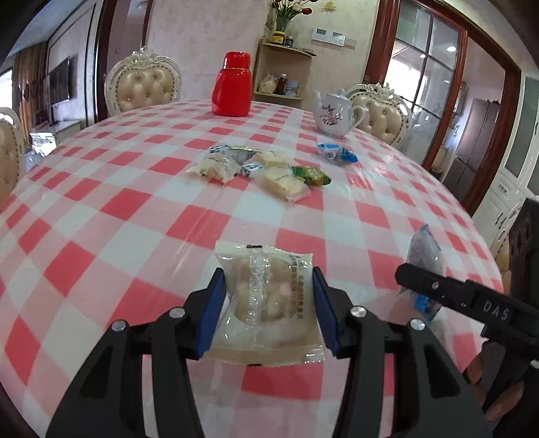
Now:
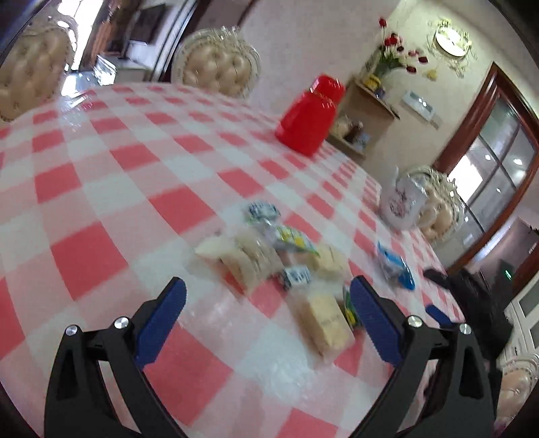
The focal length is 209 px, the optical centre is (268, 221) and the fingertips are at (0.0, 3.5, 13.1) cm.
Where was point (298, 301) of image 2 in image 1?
[258, 179]
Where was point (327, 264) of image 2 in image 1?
[271, 158]
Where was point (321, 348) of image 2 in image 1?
[284, 196]
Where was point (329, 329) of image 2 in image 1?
[282, 181]
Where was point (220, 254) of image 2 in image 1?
[200, 167]
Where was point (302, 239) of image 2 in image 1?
[248, 148]
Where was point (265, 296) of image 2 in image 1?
[236, 182]
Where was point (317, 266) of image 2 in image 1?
[264, 160]
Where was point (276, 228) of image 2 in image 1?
[229, 149]
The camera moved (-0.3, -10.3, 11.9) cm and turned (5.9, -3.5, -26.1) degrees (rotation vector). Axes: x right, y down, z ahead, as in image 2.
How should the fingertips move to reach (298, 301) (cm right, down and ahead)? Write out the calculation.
In image 1: (258, 179)
Lens distortion: small
Without the rotation = (258, 179) rotated by (-5.9, 3.5, 26.1) degrees = (285, 203)
Shift in y = 203 − 301 = -98 px
Pixels from centre = 203 − 221 = -18 px
Depth = (focal length × move down − pixels from centre × move ahead) ÷ shift = (209 × (-10.3) − (-18) × 11.9) ÷ (-98) = (-2152.7 − (-214.2)) ÷ (-98) = -1938.5 ÷ (-98) = 19.8 cm
Right of the camera ≈ 3.0 cm
Down from the camera ≈ 8.1 cm
Offset = (right, down, depth) − fingertips = (3.0, 8.1, 19.8) − (0.0, 3.5, 13.1) = (3.0, 4.6, 6.7) cm
Is that point where the fingertips would close? no
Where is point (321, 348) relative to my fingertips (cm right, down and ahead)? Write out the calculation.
In image 1: (284, 196)
Lens distortion: too large to triangulate
Depth ≈ 15.5 cm
Right of the camera ≈ 4.7 cm
Down from the camera ≈ 11.2 cm
Offset = (right, down, depth) − fingertips = (4.7, 11.2, 15.5) − (0.0, 3.5, 13.1) = (4.7, 7.7, 2.4) cm
Is that point where the fingertips would close? no
